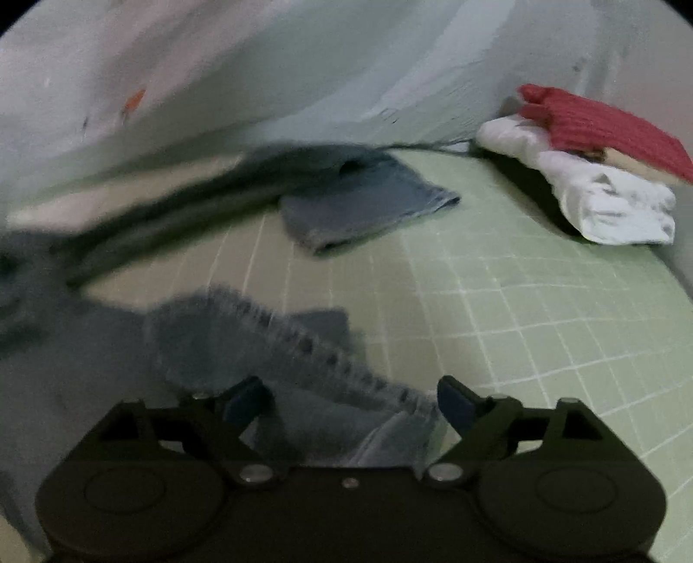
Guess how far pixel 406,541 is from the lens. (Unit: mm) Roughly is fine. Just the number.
39
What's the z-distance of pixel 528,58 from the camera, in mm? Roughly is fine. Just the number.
368
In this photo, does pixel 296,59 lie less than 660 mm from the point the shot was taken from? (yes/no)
yes
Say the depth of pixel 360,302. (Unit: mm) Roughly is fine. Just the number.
259
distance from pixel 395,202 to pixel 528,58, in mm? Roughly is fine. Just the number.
383
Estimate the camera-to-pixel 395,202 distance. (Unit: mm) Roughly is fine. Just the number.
361
